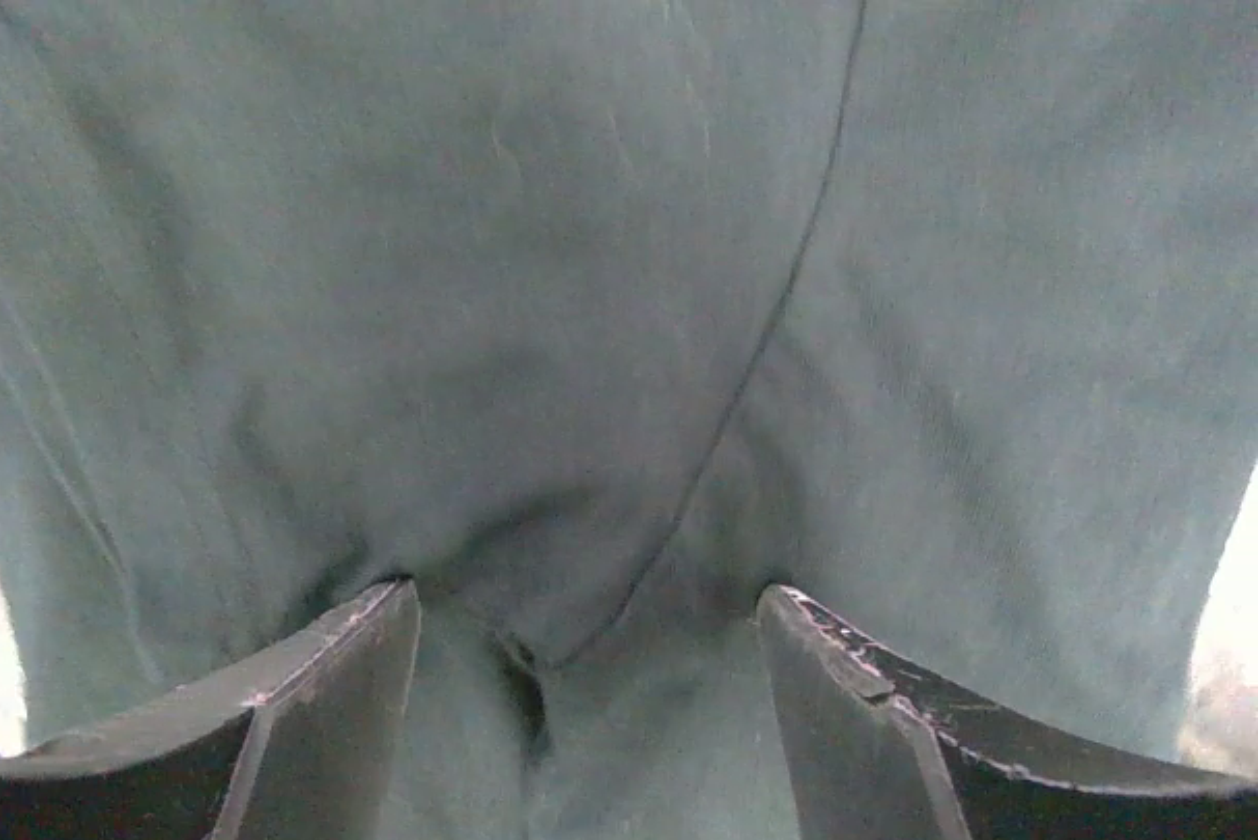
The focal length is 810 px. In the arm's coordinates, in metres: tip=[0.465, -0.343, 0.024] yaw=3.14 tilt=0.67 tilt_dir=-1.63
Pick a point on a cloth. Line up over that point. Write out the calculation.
Cloth: at (602, 320)
Where the gripper would land: (587, 606)
Error right in the picture ≈ 0.003 m
Error up in the picture ≈ 0.052 m
Picture right, in the arm's axes = (cos(yaw), sin(yaw)) = (cos(3.14), sin(3.14)) = (-1.000, 0.002)
Picture up, in the arm's axes = (-sin(yaw), cos(yaw)) = (-0.002, -1.000)
Move = error right * picture right + error up * picture up = 0.003 * (-1.000, 0.002) + 0.052 * (-0.002, -1.000) = (-0.003, -0.052) m
New position = tip + move = (0.465, -0.343) + (-0.003, -0.052) = (0.462, -0.395) m
Distance to move = sqrt((-0.003)^2 + (-0.052)^2) = 0.052 m
Already lined up (within 0.02 m)? 0.052 >= 0.02, so no
